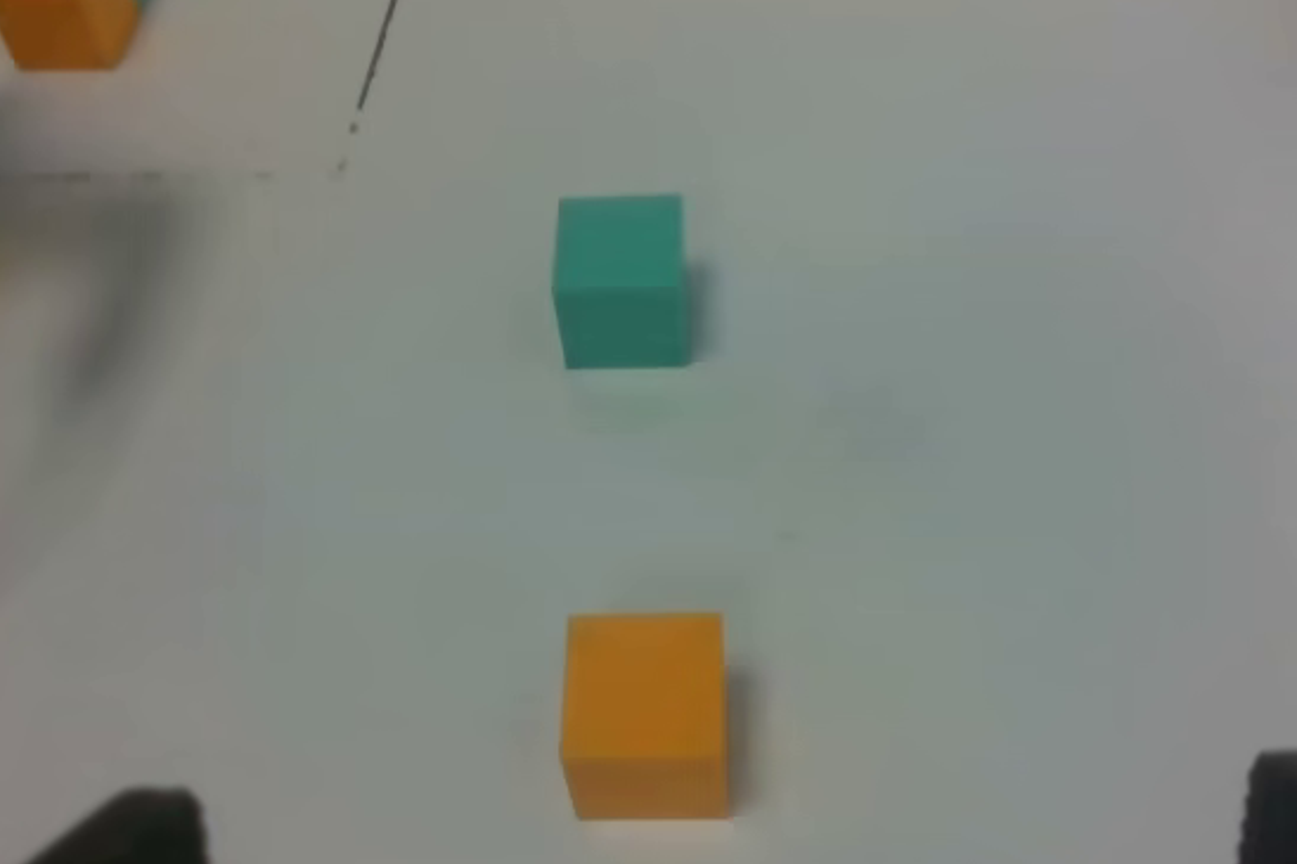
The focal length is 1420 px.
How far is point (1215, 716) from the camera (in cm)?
38.1
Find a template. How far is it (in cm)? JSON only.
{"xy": [65, 5], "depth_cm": 56.8}
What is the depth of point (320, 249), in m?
0.52
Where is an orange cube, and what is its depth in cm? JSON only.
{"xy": [647, 716], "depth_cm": 34.8}
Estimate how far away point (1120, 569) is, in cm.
41.2
